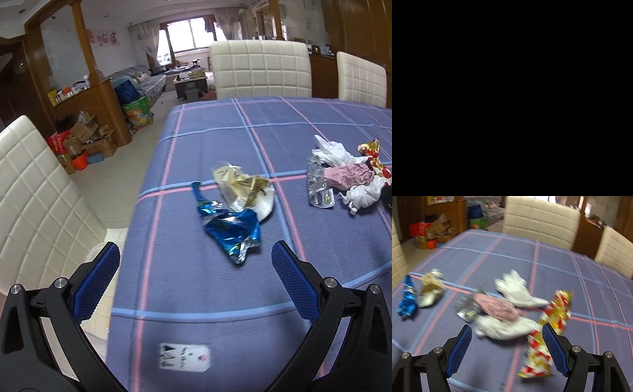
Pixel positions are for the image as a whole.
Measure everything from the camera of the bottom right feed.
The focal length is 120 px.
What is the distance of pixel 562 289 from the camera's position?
28.6 centimetres

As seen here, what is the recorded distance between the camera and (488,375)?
137 mm

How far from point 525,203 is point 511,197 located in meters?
0.08

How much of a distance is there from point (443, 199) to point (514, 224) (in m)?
2.19

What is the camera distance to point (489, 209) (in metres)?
3.42

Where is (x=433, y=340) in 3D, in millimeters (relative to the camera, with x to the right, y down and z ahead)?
(-124, 74, 154)

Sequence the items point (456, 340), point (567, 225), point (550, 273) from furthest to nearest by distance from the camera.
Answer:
point (567, 225)
point (550, 273)
point (456, 340)

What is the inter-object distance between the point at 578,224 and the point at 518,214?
0.32 metres

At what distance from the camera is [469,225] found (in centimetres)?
217.2

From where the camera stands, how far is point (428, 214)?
64.23 inches

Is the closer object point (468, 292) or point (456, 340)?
point (456, 340)

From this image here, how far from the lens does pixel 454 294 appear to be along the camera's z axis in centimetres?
22.7

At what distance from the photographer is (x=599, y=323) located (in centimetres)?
22.3

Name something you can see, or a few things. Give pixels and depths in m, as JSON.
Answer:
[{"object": "wrinkly pink wad", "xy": [497, 306], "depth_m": 0.169}, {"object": "small silvery pill sheet", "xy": [467, 310], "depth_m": 0.197}, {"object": "white tissue", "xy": [507, 329], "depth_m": 0.158}]

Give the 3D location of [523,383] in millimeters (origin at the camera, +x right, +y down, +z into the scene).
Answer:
(16, 122, 134)

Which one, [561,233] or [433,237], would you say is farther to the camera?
[433,237]

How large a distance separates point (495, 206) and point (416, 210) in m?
3.29

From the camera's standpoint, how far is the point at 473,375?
5.21 inches
